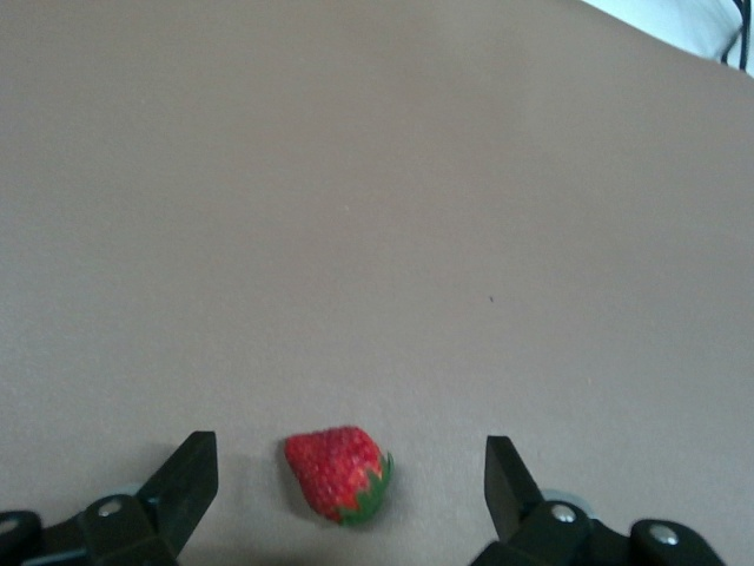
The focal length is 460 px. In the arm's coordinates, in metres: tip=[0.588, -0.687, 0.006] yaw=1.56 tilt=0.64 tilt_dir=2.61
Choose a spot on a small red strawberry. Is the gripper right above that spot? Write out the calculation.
Small red strawberry: at (342, 471)
Where the gripper would land: (352, 460)
Offset right in the picture: about -0.008 m
Offset up in the picture: about -0.005 m
Picture right, in the arm's axes = (cos(yaw), sin(yaw)) = (cos(1.56), sin(1.56)) = (0.011, 1.000)
Picture up, in the arm's axes = (-sin(yaw), cos(yaw)) = (-1.000, 0.011)
Move = offset right * picture right + offset up * picture up = -0.008 * (0.011, 1.000) + (-0.005) * (-1.000, 0.011) = (0.005, -0.008) m
Target = tip + move = (0.588, -0.687) + (0.005, -0.008) = (0.593, -0.695) m
Distance to move = sqrt(0.005^2 + (-0.008)^2) = 0.009 m
Lined up (within 0.02 m)? 0.009 < 0.02, so yes
